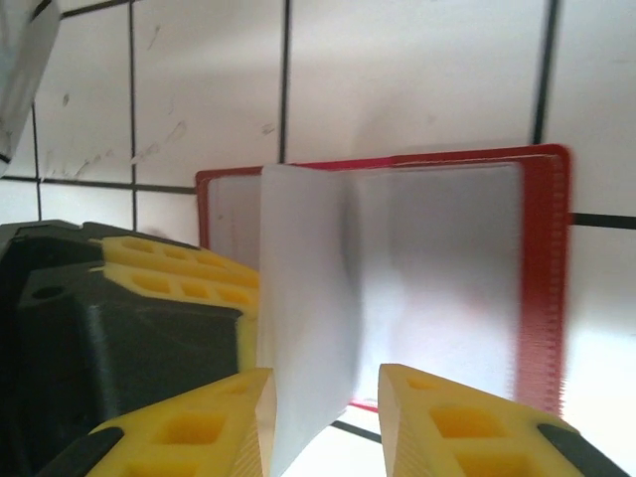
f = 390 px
**Question:** Could you estimate how far the point at (484, 151) is from the camera (cm)?
**Answer:** 13.6 cm.

**Question:** How far away does the point at (472, 419) sit from the point where this was shot (cm)?
**Answer:** 7.0 cm.

**Question:** What's the as-the-crow-flies distance from the point at (553, 128) to the point at (472, 419) (cm)?
**Answer:** 10.1 cm.

